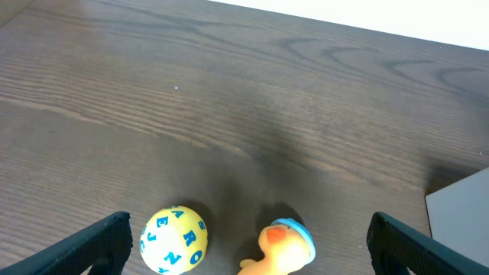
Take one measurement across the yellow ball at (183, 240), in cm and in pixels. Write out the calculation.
Physical size ~ 6.3 cm
Edge pixels: (140, 240), (207, 240)
Apparent size = 207 - 140 = 67 px
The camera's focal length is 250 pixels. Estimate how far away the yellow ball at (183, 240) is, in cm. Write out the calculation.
Distance = focal length * physical size / apparent size = 250 * 6.3 / 67 = 23.5 cm
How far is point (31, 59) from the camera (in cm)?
42.3
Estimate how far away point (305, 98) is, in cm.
40.5
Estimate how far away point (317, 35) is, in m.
0.49
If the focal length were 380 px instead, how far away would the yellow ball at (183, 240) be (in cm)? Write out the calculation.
Distance = focal length * physical size / apparent size = 380 * 6.3 / 67 = 35.7 cm
